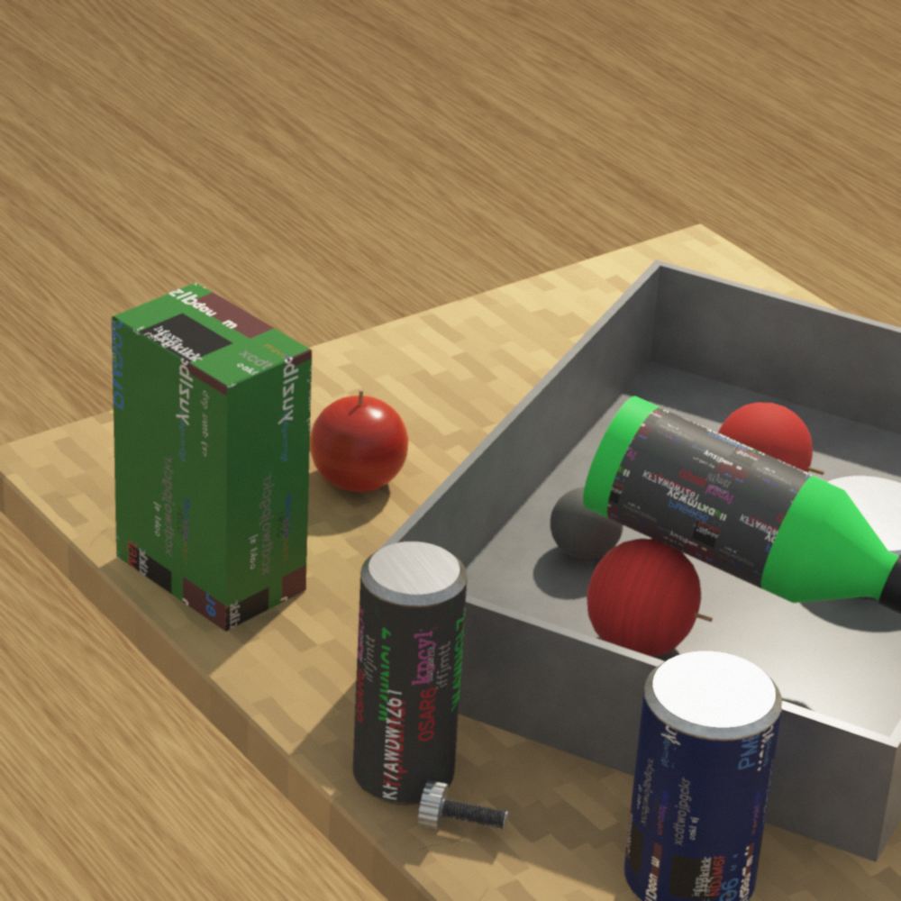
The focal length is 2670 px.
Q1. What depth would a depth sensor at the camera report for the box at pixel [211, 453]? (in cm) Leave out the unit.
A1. 144

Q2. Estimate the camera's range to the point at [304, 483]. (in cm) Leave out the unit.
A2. 149

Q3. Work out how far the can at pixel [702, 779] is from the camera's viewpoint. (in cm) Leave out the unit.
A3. 126

